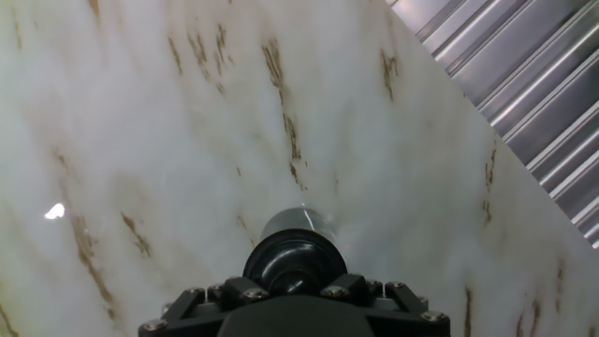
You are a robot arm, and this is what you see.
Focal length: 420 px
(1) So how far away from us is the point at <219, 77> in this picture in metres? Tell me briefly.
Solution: Its depth is about 0.32 meters.
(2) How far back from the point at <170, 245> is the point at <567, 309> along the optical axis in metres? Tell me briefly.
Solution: Just about 0.13 meters.
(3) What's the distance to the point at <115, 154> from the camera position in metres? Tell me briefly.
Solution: About 0.32 meters.
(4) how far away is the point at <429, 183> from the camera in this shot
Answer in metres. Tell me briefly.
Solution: I'd estimate 0.39 meters.
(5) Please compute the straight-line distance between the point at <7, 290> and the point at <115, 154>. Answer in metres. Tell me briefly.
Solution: It's about 0.15 meters.
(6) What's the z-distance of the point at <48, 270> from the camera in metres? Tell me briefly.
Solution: I'd say 0.34 meters.
